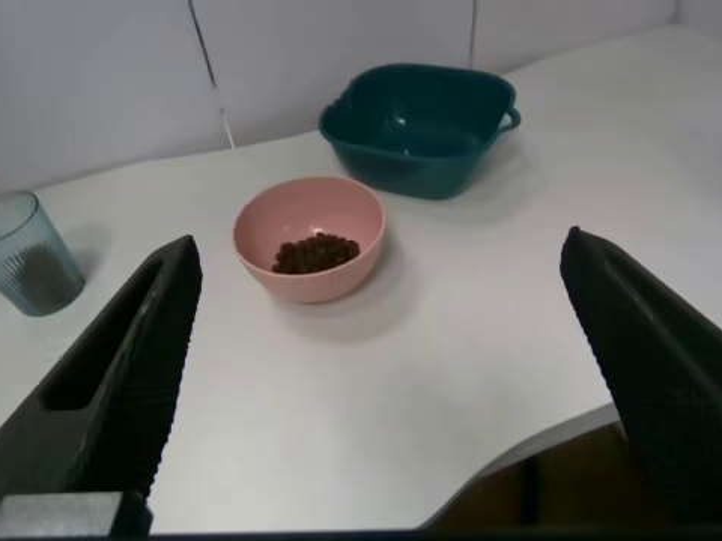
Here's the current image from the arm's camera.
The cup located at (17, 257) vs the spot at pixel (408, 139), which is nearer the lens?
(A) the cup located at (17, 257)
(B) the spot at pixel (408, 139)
A

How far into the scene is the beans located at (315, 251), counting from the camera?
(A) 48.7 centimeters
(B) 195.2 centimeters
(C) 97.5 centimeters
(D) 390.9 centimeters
A

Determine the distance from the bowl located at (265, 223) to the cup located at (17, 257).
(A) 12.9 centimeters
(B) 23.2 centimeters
B

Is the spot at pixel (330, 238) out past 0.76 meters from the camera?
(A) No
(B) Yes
A

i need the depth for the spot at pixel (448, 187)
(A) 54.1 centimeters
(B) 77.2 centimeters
A

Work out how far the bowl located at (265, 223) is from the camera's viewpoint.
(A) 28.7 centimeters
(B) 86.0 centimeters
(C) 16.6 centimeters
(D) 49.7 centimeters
D

